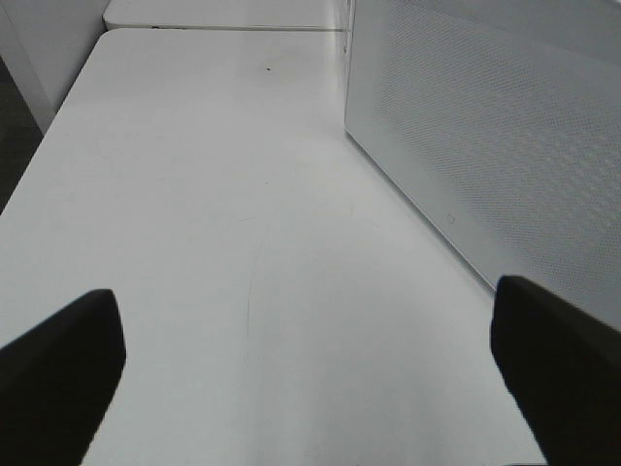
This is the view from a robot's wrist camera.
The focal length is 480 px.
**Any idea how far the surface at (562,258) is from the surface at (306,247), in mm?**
Around 214 mm, point to point.

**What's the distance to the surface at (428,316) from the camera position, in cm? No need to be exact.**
Close to 40 cm.

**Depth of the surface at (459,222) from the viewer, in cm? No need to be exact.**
I'd estimate 43 cm.

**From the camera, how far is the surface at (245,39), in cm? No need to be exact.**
Depth: 71 cm.

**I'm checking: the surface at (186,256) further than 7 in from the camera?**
Yes.

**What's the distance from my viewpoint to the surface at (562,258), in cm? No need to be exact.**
I'd estimate 33 cm.

